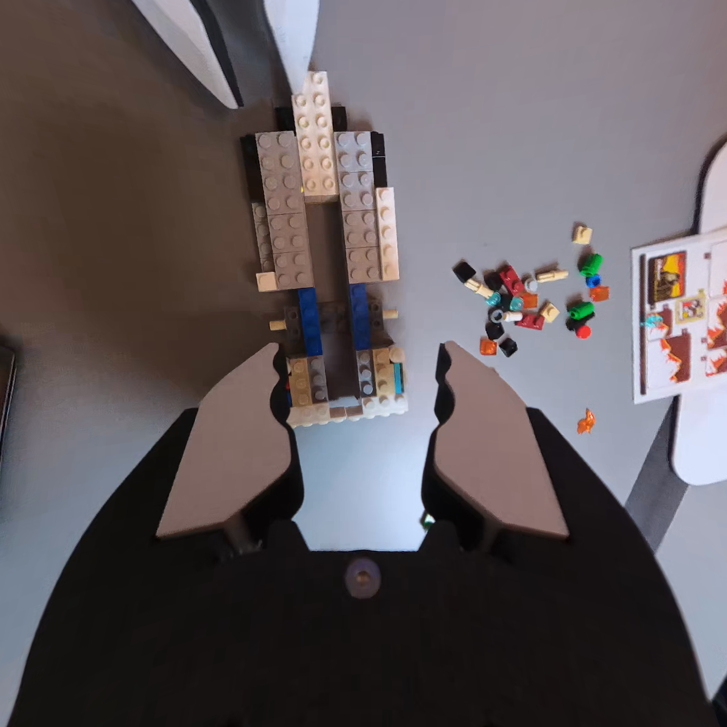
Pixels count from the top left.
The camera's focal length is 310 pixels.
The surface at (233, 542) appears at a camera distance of 6.2 cm.
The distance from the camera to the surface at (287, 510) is 7.3 cm.
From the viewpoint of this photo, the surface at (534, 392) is 19.1 cm away.
